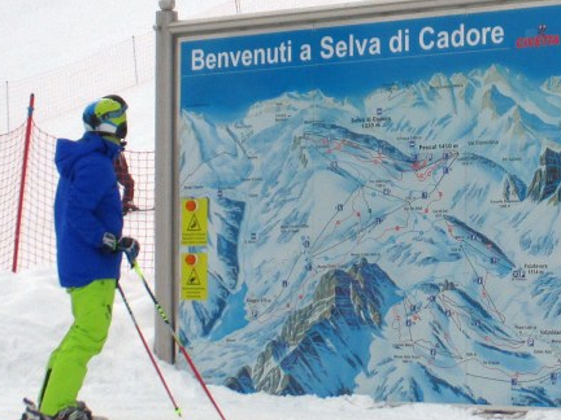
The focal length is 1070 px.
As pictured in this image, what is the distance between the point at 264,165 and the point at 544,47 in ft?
6.90

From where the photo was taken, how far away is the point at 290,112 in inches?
285

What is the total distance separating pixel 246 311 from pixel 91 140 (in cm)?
172

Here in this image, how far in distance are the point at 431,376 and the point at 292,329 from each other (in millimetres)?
1022

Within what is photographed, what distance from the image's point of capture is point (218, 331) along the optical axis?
293 inches

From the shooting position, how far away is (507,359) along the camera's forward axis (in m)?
6.32

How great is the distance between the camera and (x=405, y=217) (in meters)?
6.71

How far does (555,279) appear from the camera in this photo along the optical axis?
6.17m

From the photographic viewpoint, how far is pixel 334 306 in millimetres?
6971

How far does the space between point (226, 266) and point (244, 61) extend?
4.62 ft

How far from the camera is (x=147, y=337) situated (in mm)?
7815

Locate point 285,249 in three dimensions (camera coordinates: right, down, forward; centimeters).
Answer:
(4, 26, 720)

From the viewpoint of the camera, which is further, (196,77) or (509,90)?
(196,77)

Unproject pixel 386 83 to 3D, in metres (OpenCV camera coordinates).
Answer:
(0.68, -0.81, 6.85)

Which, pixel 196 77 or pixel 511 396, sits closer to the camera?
pixel 511 396

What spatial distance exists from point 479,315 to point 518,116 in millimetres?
1233

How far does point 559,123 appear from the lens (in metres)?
6.17

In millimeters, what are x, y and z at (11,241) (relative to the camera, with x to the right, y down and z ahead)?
(-2726, 313, 11682)

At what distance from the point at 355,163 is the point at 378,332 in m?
1.09

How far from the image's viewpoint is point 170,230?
7.73 meters
